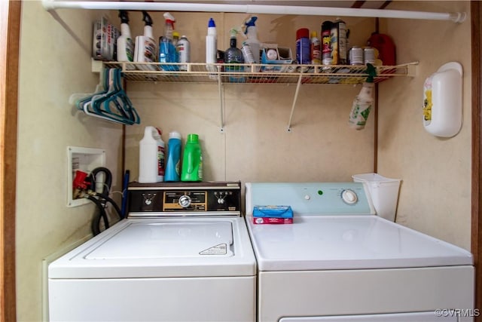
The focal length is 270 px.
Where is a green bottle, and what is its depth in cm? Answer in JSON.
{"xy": [192, 160], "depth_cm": 135.2}
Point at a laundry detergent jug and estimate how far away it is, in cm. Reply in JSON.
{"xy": [151, 157], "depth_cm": 131.5}
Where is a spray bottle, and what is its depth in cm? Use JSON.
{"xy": [363, 102], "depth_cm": 125.7}
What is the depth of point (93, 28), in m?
1.159
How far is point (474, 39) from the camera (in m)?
0.935
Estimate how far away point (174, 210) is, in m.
1.271
